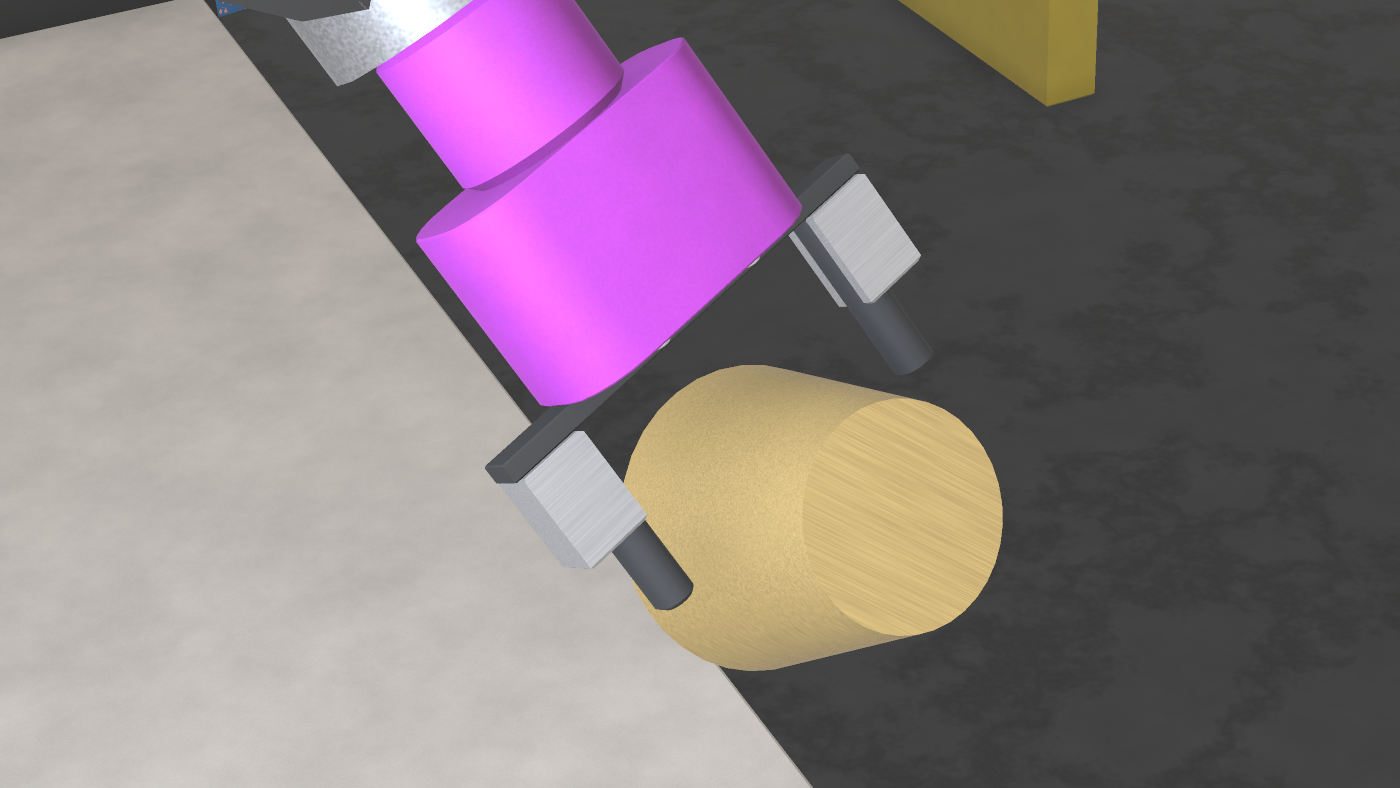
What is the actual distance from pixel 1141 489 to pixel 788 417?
1.950 meters

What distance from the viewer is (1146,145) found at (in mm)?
3177

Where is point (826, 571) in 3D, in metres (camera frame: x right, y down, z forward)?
(0.032, 0.045, 0.618)

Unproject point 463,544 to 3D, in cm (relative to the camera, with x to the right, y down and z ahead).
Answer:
(-11.8, 7.5, 123.2)

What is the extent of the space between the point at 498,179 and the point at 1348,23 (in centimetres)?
303.5

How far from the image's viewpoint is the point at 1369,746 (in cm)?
219.1

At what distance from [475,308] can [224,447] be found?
0.723m

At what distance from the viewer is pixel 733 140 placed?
628 mm

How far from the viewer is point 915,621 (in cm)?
62.9

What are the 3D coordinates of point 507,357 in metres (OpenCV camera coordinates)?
(-0.049, -0.009, 0.631)

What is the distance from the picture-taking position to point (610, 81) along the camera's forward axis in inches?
24.15

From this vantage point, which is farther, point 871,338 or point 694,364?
point 694,364

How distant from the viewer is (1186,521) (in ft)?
8.163

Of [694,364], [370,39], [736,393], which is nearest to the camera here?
[370,39]

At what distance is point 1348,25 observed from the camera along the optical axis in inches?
135.74

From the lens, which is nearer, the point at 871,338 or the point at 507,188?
the point at 507,188

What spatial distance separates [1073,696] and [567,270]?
173.6cm

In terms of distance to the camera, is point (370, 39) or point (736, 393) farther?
point (736, 393)

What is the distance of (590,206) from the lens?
60.7cm

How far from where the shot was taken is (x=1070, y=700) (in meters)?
2.265

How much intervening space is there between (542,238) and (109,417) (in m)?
0.801

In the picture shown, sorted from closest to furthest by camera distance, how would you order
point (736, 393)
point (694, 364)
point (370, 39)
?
point (370, 39), point (736, 393), point (694, 364)

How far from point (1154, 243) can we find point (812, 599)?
2.408m
